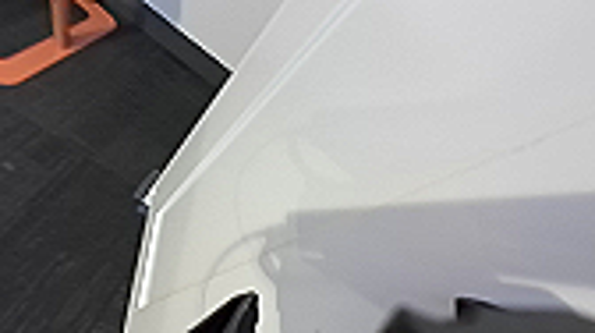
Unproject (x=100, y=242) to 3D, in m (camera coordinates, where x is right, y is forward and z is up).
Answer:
(-0.453, 0.745, -0.159)

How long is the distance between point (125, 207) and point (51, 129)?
25.9 cm

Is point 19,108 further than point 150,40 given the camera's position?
No

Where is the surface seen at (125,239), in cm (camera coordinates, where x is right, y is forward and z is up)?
(-41.2, 77.9, -15.7)

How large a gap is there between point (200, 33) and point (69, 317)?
33.63 inches

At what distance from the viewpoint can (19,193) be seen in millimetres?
689

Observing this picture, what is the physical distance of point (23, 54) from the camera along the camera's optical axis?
799 millimetres

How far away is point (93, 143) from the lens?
82.3cm

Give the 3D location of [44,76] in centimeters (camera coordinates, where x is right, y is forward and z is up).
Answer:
(-64.4, 81.6, 25.7)

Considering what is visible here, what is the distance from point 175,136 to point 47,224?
1.320 ft

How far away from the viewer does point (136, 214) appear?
32.16 inches

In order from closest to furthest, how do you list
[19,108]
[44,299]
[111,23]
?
[44,299], [19,108], [111,23]

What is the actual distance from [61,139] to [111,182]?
154mm

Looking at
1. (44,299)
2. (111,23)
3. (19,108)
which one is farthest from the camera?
(111,23)

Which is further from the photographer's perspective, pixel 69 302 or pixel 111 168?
pixel 111 168

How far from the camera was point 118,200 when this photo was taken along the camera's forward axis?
80.4cm

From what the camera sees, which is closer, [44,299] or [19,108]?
[44,299]

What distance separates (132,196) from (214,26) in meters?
0.570

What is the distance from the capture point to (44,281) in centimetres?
65.5

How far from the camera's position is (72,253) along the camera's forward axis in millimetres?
703

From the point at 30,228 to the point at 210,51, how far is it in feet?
2.353

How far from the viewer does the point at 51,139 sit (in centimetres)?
76.8

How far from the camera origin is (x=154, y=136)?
0.931m
